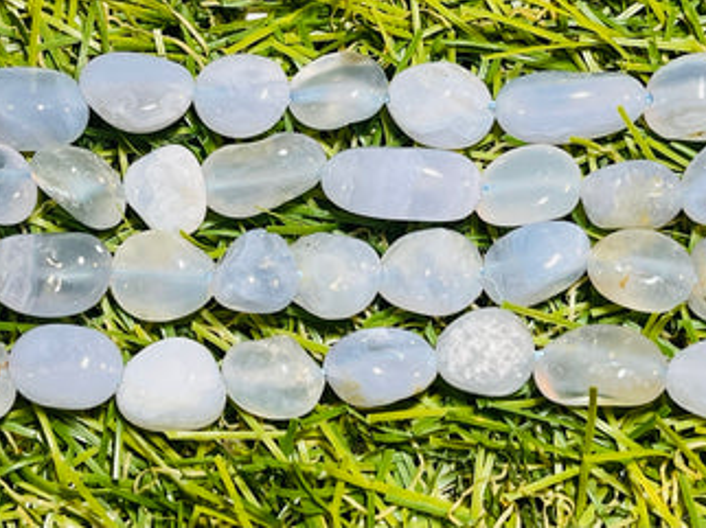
I'm about to grab the translucent gemstone located at x=402, y=185. How wide is it (mm)? Number only.

6

Guess how far the translucent gemstone located at x=402, y=185 is from the lens. I need it in mm. Number only.

158

real length of the translucent gemstone located at x=402, y=185 (mm)? Number only.

13

